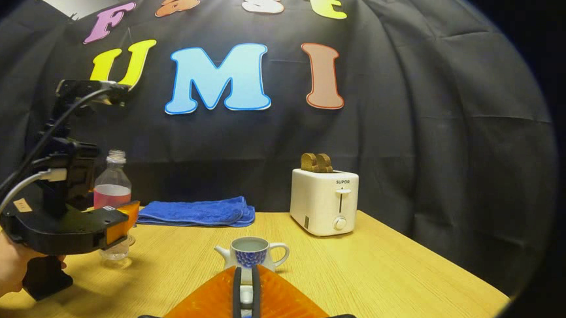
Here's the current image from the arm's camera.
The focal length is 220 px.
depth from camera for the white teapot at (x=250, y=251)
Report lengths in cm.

26.0 cm

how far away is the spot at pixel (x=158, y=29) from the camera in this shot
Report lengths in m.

0.625 m

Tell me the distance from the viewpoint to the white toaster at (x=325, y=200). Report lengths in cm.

45.3 cm

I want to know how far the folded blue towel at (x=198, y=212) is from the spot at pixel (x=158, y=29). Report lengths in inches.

35.1 in

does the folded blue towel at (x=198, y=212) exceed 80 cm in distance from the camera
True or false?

False

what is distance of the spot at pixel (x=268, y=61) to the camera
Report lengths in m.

0.689 m

